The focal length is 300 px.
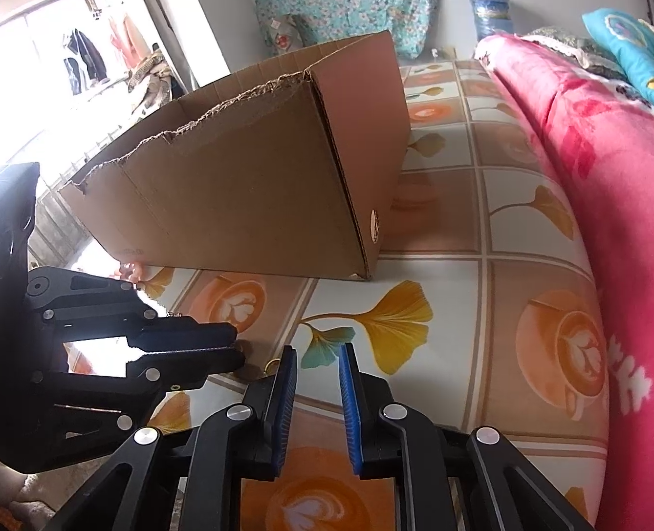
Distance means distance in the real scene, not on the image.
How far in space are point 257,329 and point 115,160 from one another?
0.143m

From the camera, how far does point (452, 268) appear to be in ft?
0.508

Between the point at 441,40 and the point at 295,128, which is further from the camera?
the point at 441,40

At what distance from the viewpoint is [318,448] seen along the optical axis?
112mm

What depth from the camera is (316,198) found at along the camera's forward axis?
13.4cm

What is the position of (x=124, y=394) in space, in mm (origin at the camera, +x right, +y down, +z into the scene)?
(-87, 54, 99)

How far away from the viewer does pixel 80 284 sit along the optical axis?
138 millimetres

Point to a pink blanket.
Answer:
(629, 206)

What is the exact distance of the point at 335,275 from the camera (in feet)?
0.571

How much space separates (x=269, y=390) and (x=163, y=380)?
0.065m

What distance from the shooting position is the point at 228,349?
0.465ft

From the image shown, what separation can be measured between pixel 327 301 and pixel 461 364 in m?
0.081

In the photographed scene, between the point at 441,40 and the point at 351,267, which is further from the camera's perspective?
the point at 441,40

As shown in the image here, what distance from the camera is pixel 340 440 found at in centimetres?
11.2

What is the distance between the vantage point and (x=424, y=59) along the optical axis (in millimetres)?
1596

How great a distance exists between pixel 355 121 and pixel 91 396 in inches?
6.78

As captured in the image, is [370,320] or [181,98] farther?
[181,98]

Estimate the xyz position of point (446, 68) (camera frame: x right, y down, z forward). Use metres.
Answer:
(0.232, -0.387, 0.460)
